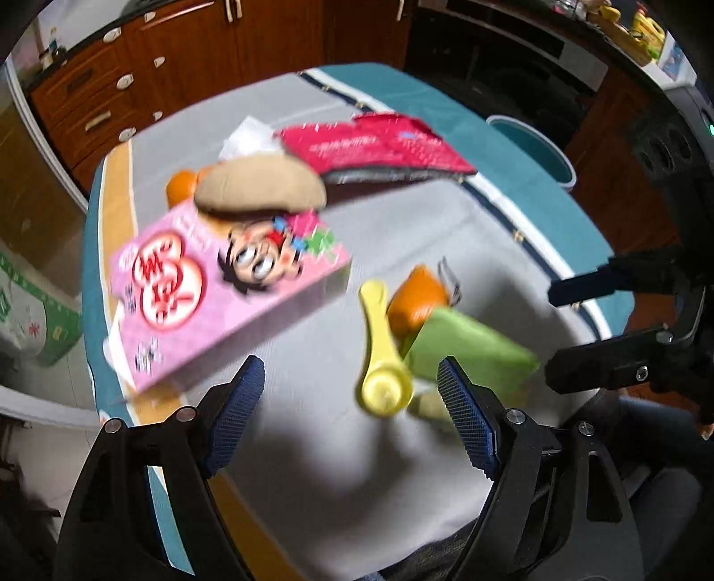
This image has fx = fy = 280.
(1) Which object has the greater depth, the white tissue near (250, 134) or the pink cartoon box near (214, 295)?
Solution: The white tissue
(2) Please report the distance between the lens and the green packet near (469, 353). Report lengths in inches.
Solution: 5.3 in
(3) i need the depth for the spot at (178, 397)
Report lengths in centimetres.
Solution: 14.9 cm
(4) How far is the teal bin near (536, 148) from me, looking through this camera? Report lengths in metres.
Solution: 0.482 m
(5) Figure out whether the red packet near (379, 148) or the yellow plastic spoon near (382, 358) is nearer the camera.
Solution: The yellow plastic spoon
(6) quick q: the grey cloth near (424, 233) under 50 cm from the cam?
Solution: Yes
